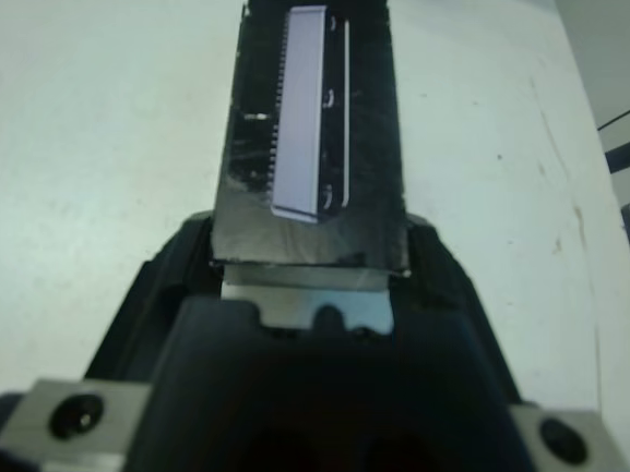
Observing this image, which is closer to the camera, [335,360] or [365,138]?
[335,360]

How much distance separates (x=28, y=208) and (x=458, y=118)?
0.717ft

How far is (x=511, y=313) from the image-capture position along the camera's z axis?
0.164 m

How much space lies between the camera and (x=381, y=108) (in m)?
0.105

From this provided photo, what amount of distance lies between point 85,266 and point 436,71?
217 millimetres

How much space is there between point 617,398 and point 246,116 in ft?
0.749

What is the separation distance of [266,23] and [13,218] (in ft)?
0.381

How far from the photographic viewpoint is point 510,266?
6.85 inches

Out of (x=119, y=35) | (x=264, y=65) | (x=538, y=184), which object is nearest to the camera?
(x=264, y=65)

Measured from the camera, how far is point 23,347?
10.1 centimetres

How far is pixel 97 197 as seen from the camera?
12.4 centimetres

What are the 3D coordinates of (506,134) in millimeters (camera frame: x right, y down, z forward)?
(119, -63, 207)

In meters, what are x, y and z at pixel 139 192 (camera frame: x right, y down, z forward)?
(-0.072, -0.018, 0.130)

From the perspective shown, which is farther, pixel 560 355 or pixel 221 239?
pixel 560 355

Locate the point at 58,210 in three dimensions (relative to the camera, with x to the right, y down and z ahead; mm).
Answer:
(-97, -10, 118)

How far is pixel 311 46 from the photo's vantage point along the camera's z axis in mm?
113

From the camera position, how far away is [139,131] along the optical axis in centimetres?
13.8

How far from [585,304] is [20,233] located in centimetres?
26.9

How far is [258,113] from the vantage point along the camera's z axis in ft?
0.334

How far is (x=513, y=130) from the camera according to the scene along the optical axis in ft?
0.691

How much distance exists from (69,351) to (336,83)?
0.418 feet

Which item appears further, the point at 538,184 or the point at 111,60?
the point at 538,184

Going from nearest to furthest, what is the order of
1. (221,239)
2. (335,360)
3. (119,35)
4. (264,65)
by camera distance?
(335,360) → (221,239) → (264,65) → (119,35)
